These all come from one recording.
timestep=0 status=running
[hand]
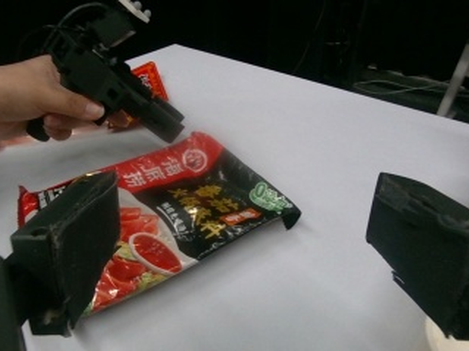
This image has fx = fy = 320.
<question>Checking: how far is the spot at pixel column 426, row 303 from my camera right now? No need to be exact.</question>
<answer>about 8 cm</answer>
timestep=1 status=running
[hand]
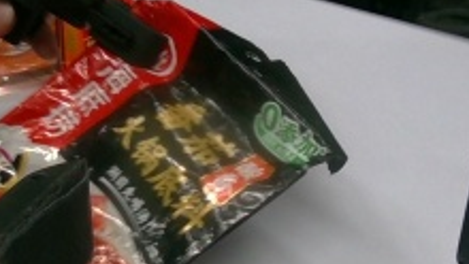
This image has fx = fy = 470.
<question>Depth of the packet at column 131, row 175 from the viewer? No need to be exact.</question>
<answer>about 23 cm</answer>
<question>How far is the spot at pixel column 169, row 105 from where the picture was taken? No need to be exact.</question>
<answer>about 25 cm</answer>
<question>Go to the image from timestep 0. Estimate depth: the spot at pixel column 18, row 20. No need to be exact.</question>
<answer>about 96 cm</answer>
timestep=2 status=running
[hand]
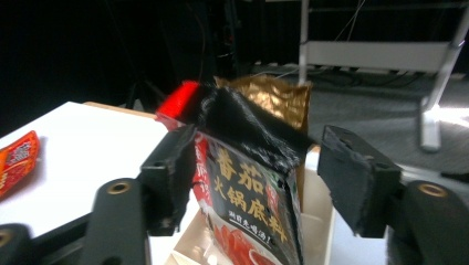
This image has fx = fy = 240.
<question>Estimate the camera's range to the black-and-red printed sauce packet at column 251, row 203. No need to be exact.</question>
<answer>about 15 cm</answer>
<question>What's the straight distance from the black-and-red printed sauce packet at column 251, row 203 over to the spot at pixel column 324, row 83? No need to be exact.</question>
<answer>about 193 cm</answer>
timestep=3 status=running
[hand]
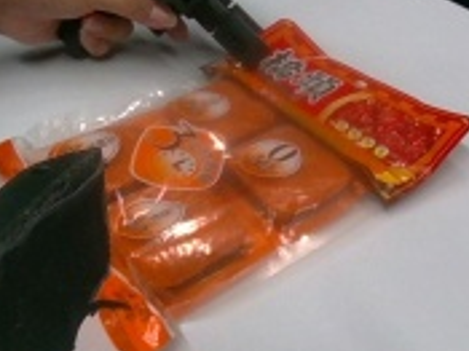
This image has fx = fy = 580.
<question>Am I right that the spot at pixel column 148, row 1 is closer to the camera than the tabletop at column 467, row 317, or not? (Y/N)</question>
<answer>N</answer>
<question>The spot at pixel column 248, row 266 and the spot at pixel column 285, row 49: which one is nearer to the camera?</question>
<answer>the spot at pixel column 248, row 266</answer>
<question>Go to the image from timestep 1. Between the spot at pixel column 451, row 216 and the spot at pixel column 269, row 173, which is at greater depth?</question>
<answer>the spot at pixel column 451, row 216</answer>
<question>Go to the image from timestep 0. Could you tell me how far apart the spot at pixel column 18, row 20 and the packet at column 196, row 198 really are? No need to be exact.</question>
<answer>about 107 cm</answer>
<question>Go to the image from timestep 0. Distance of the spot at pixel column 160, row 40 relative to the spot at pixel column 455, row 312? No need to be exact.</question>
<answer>about 158 cm</answer>
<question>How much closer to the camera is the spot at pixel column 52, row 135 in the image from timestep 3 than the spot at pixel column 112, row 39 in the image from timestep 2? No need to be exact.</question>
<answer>110 cm</answer>
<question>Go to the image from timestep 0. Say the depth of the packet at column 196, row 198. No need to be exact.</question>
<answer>about 28 cm</answer>
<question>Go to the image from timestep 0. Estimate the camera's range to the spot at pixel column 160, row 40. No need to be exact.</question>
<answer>about 146 cm</answer>
